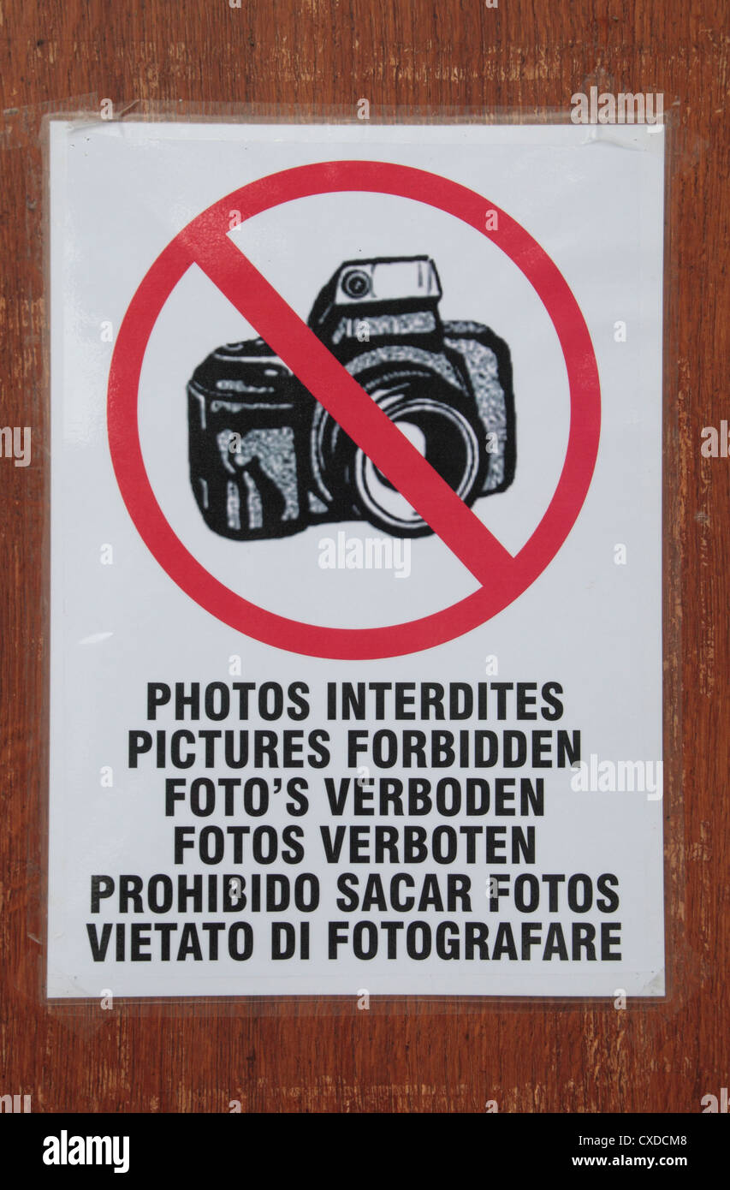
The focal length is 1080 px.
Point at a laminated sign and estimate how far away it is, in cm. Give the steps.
Location: (357, 561)
Endpoints: (357, 127), (357, 995)
Size in pixels = 995 - 127 = 868 px
Actual size ≈ 29.5 cm
Distance from the camera = focal length × actual size / size in pixels = 1080 × 29.5 / 868 = 36.7 cm
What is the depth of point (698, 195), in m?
0.370
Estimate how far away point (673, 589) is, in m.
0.370
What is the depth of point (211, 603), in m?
0.365
